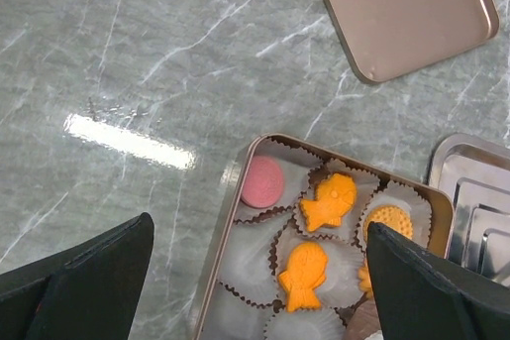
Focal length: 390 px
[request] If the gripper drifted off the round orange cookie at (392,216) and ended up over the pink cookie at (262,189), which way did it drift, left or right?
1. right 2. left
[reply] 2
[request] In a left-right flipped copy of this picture, which side would the pink cookie at (262,189) be on relative to the round orange cookie at (392,216), left or right?
1. left 2. right
[reply] 2
